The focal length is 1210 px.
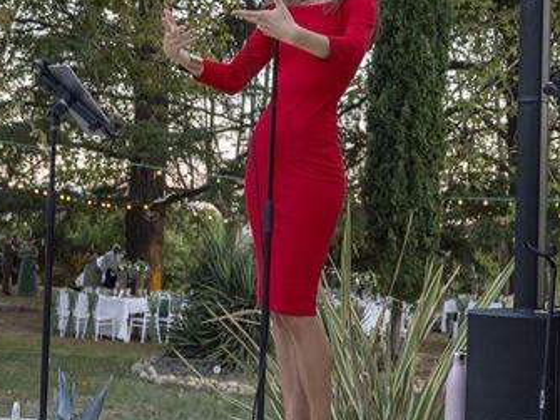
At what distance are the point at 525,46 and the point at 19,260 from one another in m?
24.4

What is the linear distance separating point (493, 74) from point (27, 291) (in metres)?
17.0

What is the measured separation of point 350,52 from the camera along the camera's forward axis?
3224mm

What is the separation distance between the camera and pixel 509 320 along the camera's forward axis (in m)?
4.60

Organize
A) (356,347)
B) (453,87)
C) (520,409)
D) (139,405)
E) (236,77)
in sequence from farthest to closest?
(453,87)
(139,405)
(356,347)
(520,409)
(236,77)

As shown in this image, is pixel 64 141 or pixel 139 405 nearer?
pixel 139 405

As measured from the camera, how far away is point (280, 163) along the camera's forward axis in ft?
10.8

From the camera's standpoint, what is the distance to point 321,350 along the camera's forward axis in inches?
134

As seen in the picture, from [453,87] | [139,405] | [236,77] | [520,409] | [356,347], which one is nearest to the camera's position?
[236,77]

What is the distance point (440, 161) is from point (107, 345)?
7.26 meters

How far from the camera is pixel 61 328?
18123 millimetres

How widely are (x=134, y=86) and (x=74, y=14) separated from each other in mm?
1355

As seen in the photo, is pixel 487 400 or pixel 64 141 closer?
pixel 487 400

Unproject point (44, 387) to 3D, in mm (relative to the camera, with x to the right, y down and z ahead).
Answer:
(-643, 484, 3397)

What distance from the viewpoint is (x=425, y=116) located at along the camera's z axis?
1058 cm

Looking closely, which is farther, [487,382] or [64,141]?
[64,141]

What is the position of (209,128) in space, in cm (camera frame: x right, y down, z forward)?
(-106, -125, 1842)

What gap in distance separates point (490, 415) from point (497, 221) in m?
11.7

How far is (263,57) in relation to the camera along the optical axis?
3522mm

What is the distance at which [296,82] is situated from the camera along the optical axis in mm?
3331

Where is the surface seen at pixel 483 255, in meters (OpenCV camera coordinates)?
(2.87, 0.64, 16.85)

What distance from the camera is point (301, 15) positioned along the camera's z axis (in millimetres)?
3380

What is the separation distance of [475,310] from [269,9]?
7.27ft
